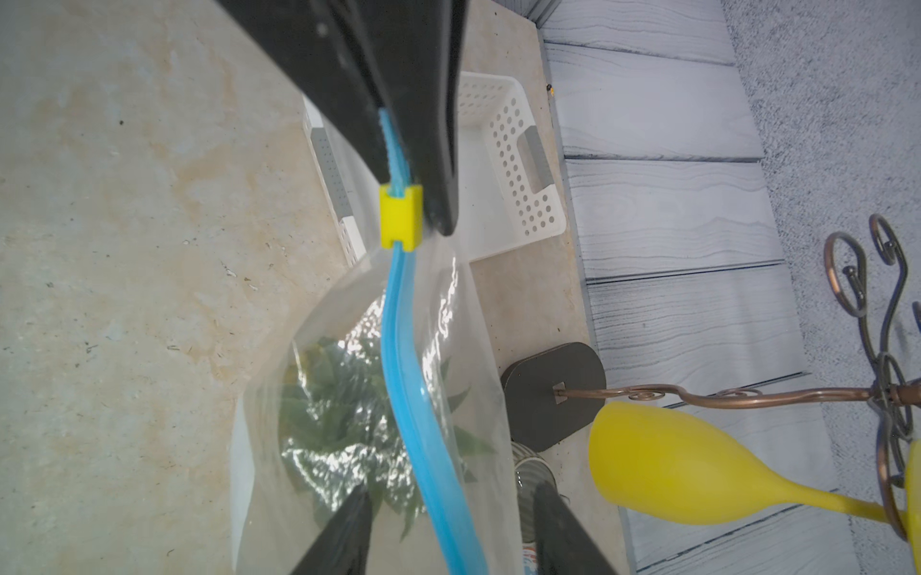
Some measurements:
sideways move to the white perforated basket @ (513, 212) (centimeters) = right: 8.1
the white perforated basket @ (513, 212) offset from the jaw tips along pointing direction (centimeters) = 41.2
